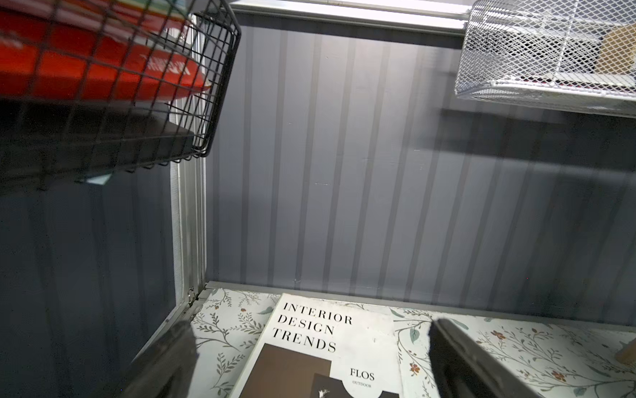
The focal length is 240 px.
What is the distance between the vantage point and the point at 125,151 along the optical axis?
0.102 metres

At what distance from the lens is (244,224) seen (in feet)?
1.530

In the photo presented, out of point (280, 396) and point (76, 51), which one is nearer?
point (76, 51)

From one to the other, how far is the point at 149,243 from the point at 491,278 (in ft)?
2.013

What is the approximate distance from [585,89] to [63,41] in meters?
0.441

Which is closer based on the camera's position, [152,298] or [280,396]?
[280,396]

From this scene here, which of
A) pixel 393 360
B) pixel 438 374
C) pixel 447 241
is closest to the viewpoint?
pixel 438 374

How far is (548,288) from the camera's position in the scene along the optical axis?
496 mm

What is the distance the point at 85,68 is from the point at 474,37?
43.1cm

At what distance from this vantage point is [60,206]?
226 mm

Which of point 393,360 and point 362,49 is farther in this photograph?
point 362,49

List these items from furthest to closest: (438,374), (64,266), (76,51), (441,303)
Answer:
(441,303) > (64,266) > (438,374) > (76,51)

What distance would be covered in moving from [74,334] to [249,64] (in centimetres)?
39.9

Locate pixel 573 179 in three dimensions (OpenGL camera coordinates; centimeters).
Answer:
(44.8, 3.3, -44.4)

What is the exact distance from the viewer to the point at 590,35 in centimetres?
29.3

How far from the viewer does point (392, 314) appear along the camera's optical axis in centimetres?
43.1

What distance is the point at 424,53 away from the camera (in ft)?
1.299

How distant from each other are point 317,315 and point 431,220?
267 mm

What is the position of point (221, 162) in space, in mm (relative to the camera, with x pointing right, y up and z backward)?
(-177, 63, -436)

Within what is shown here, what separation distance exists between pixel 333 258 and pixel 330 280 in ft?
0.151

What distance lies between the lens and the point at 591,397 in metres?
0.329

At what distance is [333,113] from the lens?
0.416 metres

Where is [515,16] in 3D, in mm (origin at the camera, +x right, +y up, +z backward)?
(231, 201, -290)
